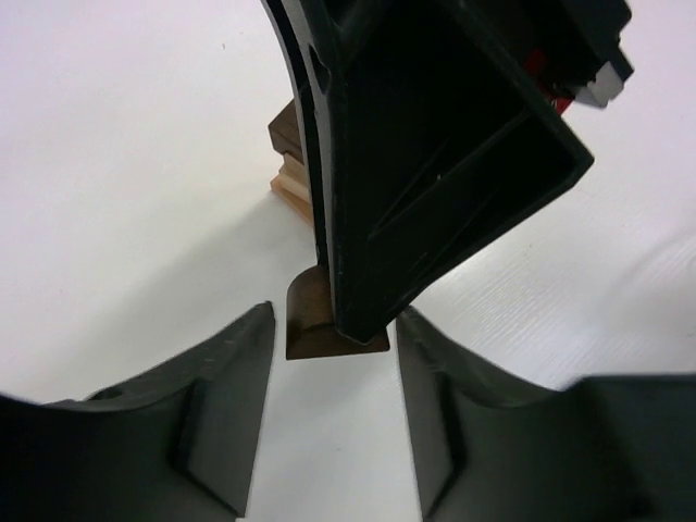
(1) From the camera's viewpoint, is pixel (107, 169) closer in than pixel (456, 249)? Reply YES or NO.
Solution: NO.
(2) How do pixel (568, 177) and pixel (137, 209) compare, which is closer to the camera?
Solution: Should be pixel (568, 177).
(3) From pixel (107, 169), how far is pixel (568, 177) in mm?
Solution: Somewhere around 381 mm.
